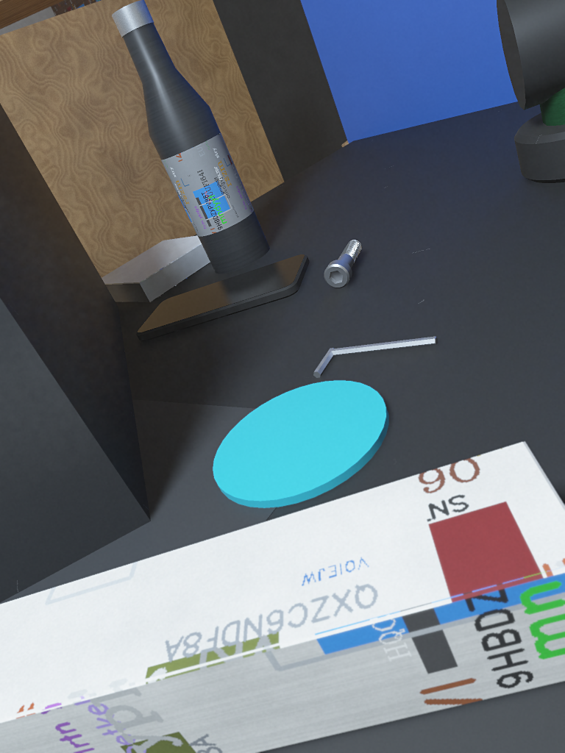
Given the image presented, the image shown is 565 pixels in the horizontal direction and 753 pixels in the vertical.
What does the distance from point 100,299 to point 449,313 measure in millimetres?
310

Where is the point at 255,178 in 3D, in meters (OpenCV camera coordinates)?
(-0.050, -0.370, 1.109)

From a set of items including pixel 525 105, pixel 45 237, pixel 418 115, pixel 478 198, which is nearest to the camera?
pixel 45 237

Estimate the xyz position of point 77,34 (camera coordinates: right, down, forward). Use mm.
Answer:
(-307, -512, 889)

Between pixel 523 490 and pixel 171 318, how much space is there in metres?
0.382

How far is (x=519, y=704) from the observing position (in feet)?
0.472

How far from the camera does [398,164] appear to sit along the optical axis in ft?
2.215

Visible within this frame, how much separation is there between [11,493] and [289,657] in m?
0.157

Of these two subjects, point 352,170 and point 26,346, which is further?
point 352,170

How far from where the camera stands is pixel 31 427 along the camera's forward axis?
239mm

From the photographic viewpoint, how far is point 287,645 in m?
0.138

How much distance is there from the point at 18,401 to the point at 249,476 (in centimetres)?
10.0

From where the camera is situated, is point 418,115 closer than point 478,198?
No

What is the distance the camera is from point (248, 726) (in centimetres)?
15.3

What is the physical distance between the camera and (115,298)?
643 millimetres

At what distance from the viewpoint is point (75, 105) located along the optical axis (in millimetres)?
902

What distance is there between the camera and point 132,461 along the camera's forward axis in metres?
0.297
